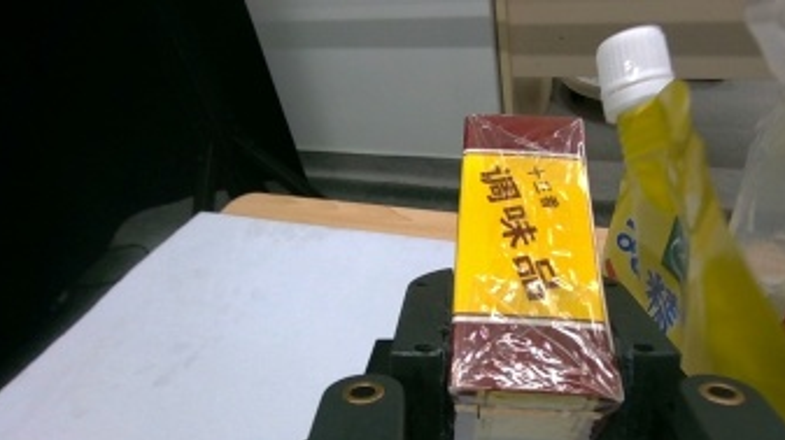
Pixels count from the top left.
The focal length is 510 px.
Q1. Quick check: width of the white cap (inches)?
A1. 0.7 inches

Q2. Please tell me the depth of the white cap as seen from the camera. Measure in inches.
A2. 5.4 inches

